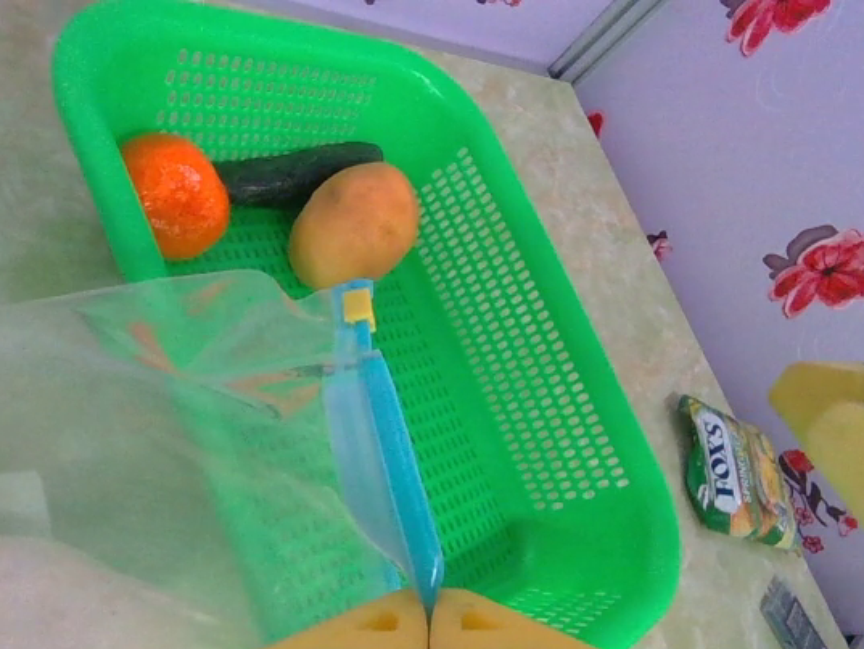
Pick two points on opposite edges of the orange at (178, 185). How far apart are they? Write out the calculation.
Real size: about 6.0 cm
Endpoints: (157, 134), (205, 250)
Size in the image = sqrt((205 - 157)^2 + (250 - 134)^2) = 126 px
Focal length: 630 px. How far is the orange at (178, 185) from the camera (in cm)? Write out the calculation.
Depth = focal length * real size / size in the image = 630 * 6.0 / 126 = 30.0 cm
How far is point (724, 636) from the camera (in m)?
0.529
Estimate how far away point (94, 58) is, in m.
0.269
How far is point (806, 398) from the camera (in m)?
0.195
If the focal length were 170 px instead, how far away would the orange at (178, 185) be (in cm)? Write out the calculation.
Depth = focal length * real size / size in the image = 170 * 6.0 / 126 = 8.1 cm
